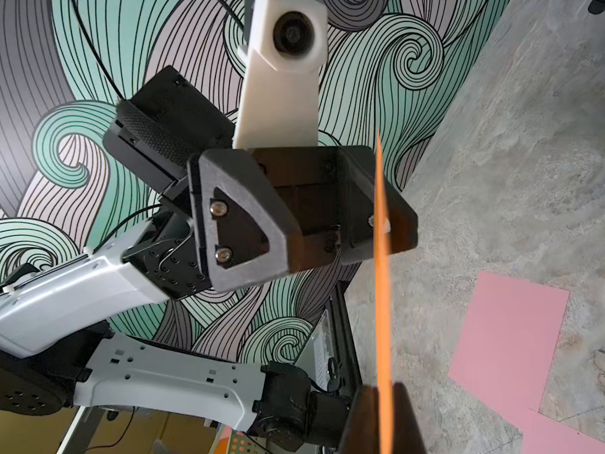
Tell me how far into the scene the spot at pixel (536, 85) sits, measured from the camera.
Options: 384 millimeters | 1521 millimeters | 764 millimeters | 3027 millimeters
384 millimeters
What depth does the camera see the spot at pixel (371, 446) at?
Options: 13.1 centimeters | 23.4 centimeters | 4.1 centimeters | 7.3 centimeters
7.3 centimeters
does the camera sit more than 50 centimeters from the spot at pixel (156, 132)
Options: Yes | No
No
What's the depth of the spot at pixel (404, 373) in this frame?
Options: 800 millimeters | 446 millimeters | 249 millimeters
446 millimeters
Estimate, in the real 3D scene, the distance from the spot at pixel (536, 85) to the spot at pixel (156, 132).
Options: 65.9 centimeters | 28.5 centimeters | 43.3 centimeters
43.3 centimeters
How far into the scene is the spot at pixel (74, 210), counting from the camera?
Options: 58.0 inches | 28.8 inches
28.8 inches
